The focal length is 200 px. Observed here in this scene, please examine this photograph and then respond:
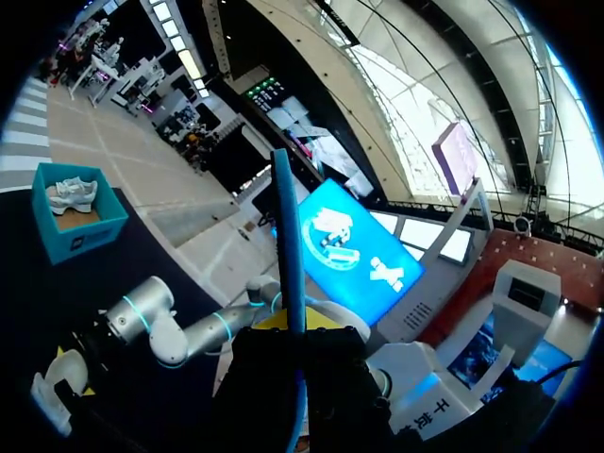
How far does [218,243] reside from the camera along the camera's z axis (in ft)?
12.489

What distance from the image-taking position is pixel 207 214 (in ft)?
14.684

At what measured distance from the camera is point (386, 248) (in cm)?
134.1

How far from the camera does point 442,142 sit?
1430mm

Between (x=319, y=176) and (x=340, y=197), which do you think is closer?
(x=340, y=197)

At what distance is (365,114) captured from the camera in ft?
17.760

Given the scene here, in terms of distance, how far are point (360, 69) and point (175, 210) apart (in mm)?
6482

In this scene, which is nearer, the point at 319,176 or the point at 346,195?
the point at 346,195

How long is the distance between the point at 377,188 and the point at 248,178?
4677mm

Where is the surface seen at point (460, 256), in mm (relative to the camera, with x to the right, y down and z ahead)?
(2228, 349, 2113)

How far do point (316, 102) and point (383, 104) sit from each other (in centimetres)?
227.4

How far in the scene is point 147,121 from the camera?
449.5 centimetres

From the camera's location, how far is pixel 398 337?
2160 millimetres

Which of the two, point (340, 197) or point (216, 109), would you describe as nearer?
point (340, 197)

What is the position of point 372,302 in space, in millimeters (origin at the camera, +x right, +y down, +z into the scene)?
(507, 502, 1279)

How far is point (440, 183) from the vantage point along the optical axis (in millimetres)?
4286

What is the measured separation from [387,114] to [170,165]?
20.664 feet

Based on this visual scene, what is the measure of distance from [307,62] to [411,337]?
23.771ft

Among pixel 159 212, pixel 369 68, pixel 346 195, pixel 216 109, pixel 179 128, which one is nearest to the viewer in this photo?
pixel 346 195

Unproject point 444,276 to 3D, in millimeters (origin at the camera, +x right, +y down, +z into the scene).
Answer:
(2027, 629, 2213)

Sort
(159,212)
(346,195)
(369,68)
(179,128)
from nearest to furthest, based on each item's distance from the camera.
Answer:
(346,195) → (159,212) → (369,68) → (179,128)

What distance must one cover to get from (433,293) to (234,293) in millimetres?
2936

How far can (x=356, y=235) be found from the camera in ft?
4.656
